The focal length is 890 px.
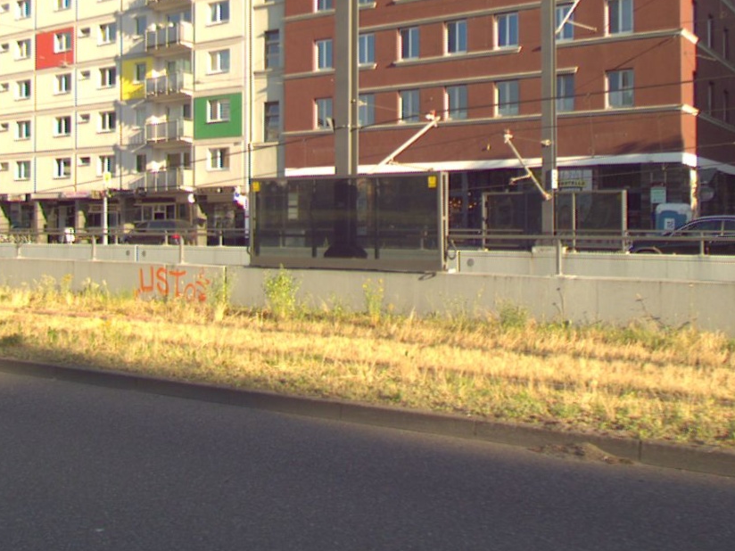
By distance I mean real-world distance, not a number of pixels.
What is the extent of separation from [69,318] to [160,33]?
42938mm

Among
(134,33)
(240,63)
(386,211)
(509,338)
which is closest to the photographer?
(509,338)

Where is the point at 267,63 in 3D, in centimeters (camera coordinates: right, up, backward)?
(-570, 1169, -4952)

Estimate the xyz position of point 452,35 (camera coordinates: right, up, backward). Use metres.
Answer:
(4.12, 11.39, -42.90)

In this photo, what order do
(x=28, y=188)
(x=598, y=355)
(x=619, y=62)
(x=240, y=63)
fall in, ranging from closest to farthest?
(x=598, y=355)
(x=619, y=62)
(x=240, y=63)
(x=28, y=188)

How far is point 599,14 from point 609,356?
33.5 metres

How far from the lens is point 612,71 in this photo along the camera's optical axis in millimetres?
39102

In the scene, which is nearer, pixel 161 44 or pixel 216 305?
pixel 216 305

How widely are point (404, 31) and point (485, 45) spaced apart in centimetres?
460

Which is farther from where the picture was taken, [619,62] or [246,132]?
[246,132]

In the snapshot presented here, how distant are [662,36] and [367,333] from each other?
3181 centimetres

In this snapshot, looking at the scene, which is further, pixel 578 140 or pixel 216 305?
pixel 578 140

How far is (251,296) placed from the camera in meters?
12.7

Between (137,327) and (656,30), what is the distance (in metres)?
32.8

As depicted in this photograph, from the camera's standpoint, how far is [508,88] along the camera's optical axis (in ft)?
137

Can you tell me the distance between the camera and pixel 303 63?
4743 cm

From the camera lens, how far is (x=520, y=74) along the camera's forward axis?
135 feet

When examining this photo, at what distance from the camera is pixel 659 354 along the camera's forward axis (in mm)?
8634

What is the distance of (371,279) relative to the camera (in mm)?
11635

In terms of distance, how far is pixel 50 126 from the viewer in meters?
58.8

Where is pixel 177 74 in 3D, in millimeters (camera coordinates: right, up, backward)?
(-11712, 11996, -53337)

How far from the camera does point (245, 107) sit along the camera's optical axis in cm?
4980

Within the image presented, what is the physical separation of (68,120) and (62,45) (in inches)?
204
